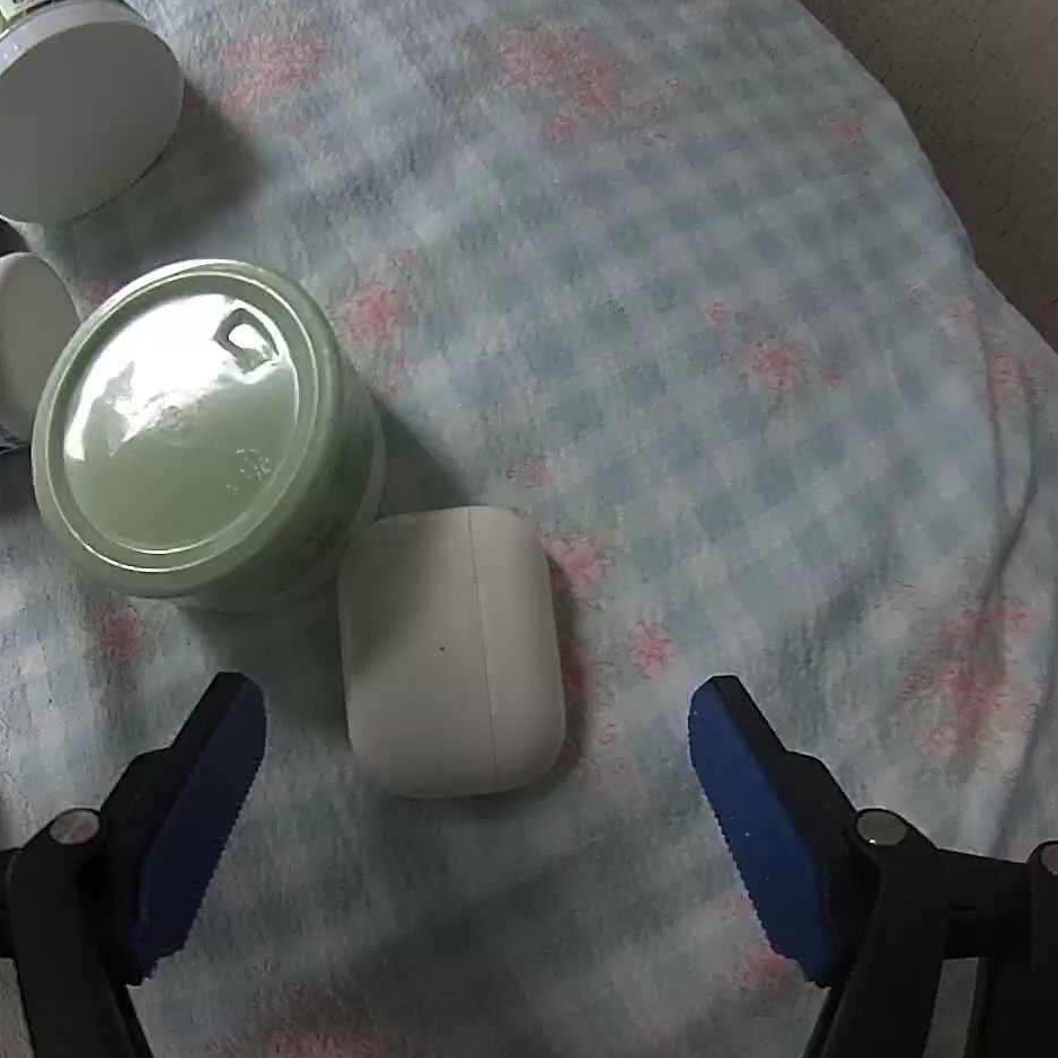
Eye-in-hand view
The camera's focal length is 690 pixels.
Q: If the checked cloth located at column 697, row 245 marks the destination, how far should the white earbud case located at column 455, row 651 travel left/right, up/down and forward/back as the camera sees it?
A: right: 0.063 metres, up: 0.098 metres and forward: 0.036 metres
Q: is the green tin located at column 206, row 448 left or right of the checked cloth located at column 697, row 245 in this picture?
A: left
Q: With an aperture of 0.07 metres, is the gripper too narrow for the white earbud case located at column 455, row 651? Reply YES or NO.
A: NO
